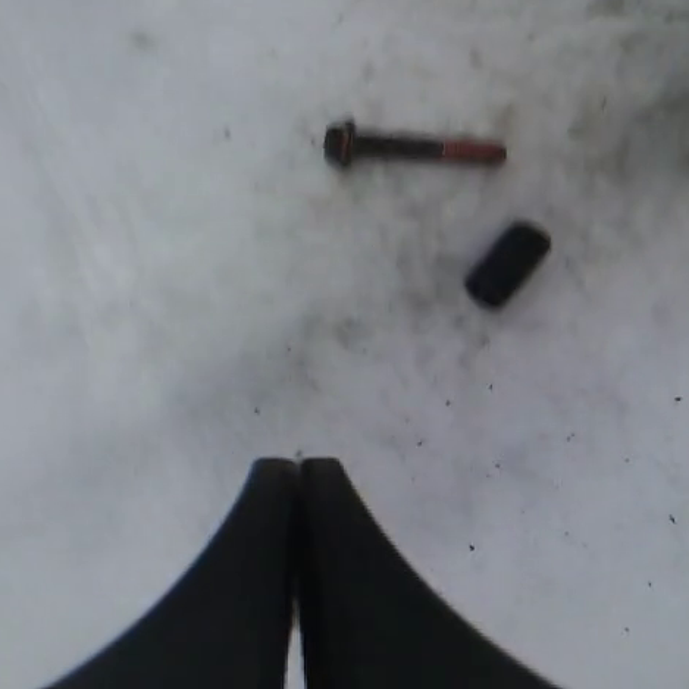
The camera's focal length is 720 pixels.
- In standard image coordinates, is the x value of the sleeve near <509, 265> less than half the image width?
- No.
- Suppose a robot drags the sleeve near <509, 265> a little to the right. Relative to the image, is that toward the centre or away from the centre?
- Away from the centre.
